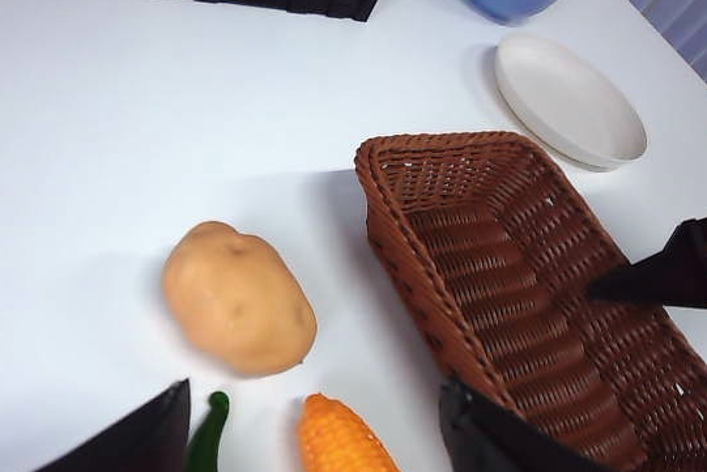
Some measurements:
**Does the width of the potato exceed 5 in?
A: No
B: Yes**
A

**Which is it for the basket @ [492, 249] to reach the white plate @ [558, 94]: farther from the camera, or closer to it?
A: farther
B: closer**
A

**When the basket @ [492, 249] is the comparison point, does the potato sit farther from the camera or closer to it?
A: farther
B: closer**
B

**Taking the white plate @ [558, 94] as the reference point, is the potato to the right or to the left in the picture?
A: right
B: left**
B

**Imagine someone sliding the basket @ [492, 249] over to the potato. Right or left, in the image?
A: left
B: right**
A

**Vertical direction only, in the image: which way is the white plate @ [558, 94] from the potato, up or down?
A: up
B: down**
A

